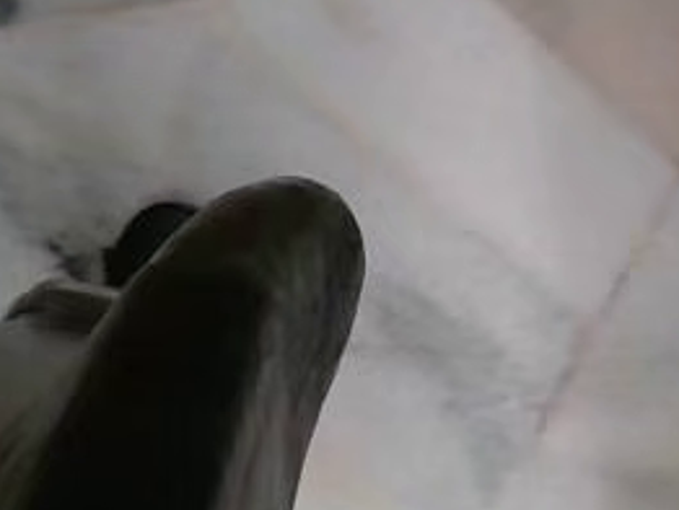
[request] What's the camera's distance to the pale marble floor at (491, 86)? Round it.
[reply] It's about 61 centimetres away.
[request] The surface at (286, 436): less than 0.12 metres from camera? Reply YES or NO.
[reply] YES
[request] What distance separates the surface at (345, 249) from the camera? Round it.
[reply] Somewhere near 11 centimetres.
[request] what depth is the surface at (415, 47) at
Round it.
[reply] It's about 61 centimetres away.
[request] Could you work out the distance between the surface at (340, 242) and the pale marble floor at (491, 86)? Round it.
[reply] About 53 centimetres apart.
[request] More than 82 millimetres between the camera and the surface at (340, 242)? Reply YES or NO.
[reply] YES
